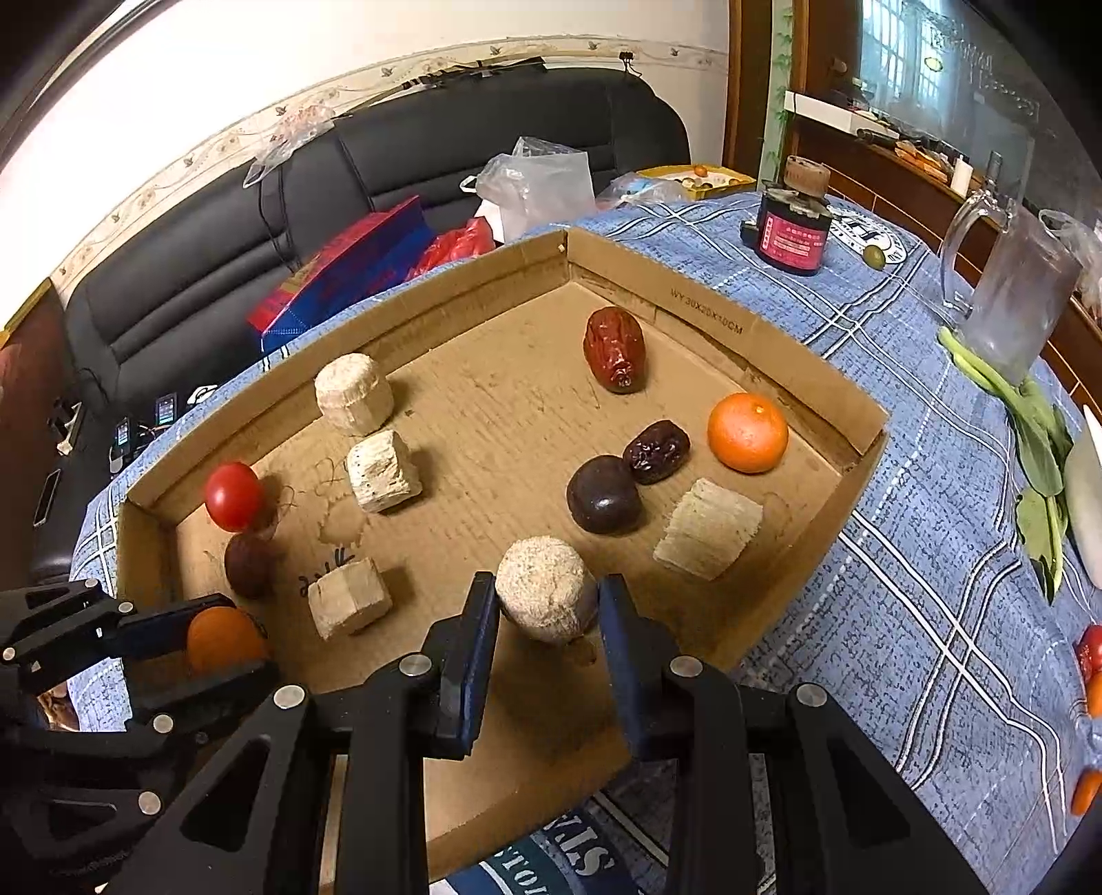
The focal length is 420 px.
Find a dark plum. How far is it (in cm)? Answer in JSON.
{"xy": [603, 494], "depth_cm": 13.6}
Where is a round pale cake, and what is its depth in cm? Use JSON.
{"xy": [547, 589], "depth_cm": 10.7}
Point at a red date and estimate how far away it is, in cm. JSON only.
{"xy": [614, 349], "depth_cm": 17.3}
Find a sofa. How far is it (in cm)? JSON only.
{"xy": [428, 158], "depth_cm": 72.5}
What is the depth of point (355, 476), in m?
0.14
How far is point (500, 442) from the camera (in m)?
0.17
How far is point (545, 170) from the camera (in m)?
0.55
